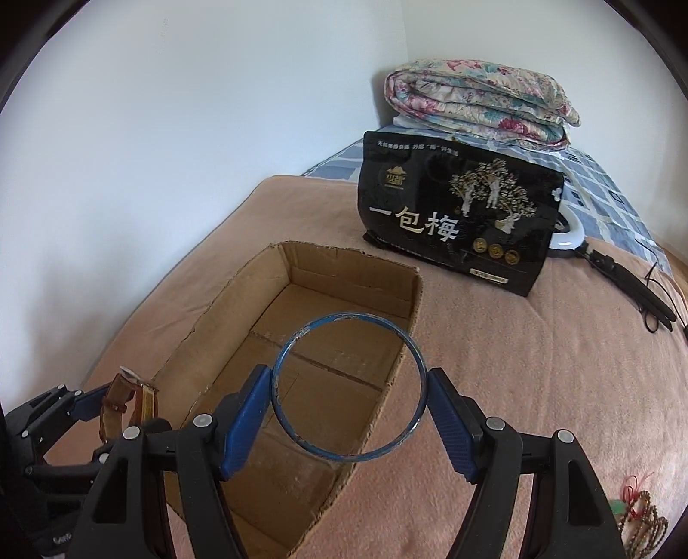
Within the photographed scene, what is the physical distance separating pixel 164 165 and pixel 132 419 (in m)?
0.40

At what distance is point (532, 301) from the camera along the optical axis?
258mm

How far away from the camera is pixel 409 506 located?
150 mm

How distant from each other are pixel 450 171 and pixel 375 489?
1.010 ft

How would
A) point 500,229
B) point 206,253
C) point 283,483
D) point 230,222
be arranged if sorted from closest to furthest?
point 283,483, point 500,229, point 206,253, point 230,222

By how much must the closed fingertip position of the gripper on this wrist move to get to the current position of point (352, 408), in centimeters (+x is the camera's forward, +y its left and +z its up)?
(8.0, -0.5, -5.6)

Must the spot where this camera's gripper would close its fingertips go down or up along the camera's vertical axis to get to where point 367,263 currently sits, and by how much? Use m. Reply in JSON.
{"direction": "up", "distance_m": 0.069}

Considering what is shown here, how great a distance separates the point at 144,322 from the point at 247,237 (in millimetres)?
218

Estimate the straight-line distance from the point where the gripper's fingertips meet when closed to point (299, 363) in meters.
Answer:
0.12

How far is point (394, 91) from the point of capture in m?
0.75

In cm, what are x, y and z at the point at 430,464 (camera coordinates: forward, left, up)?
(17.0, -6.7, -13.0)

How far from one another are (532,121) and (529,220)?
83.6 centimetres

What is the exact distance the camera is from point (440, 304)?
275mm

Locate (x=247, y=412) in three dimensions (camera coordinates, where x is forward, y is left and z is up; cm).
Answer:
(8.2, 3.4, -4.0)

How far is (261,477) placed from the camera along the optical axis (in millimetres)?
172

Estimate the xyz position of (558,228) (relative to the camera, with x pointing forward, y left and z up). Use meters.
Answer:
(0.330, -0.363, 0.118)

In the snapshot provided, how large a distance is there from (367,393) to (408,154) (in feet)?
0.83

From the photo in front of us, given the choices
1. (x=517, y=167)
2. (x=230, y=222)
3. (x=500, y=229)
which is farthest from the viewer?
(x=230, y=222)

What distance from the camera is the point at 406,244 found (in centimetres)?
31.6

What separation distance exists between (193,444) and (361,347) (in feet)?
0.64

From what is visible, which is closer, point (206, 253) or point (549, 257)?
point (549, 257)

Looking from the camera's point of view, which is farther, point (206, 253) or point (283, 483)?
point (206, 253)

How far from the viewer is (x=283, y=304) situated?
0.966 feet

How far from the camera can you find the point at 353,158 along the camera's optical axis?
65.6cm

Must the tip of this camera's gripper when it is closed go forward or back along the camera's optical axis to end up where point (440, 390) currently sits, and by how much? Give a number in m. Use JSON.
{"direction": "back", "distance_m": 0.035}

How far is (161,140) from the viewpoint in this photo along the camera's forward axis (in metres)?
0.29

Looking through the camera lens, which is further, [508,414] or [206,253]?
[206,253]
